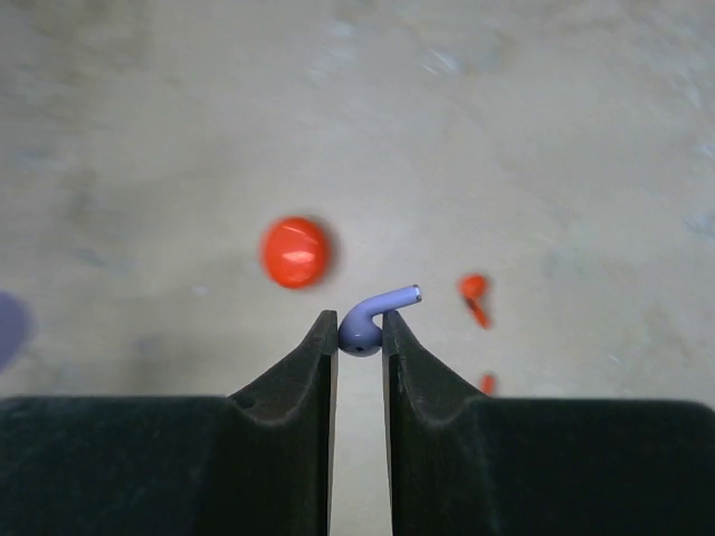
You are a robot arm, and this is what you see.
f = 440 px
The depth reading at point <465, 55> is twenty-five centimetres.
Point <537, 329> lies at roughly twenty-six centimetres from the camera.
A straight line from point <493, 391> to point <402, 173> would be fifteen centimetres long.
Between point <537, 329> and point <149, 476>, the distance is twenty-six centimetres.
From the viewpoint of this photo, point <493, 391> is twenty-seven centimetres away.
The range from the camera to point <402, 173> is twenty-eight centimetres.
